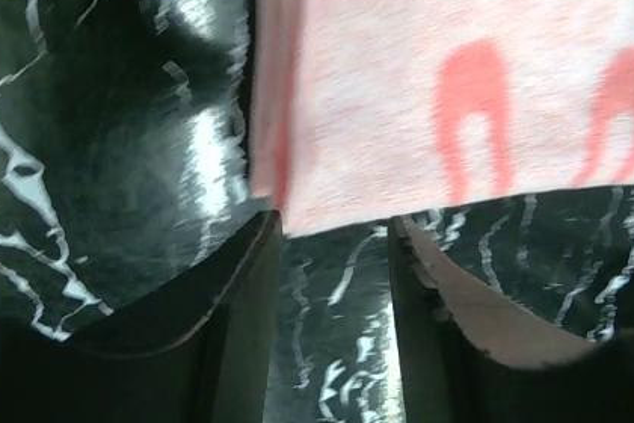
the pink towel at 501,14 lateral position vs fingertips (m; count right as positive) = 0.06
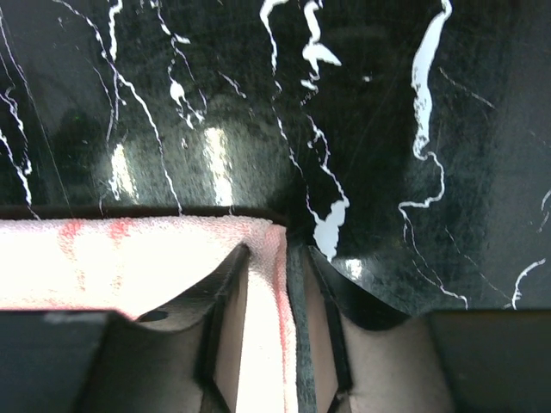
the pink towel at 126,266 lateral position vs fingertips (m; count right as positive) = -0.07
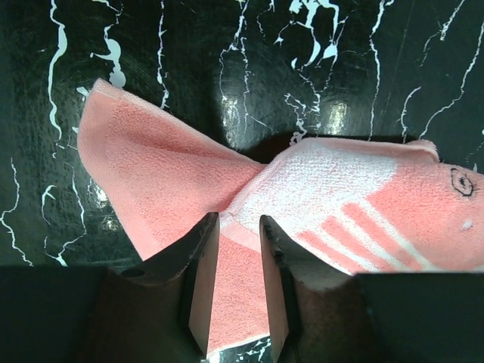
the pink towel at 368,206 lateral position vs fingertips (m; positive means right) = 0.08
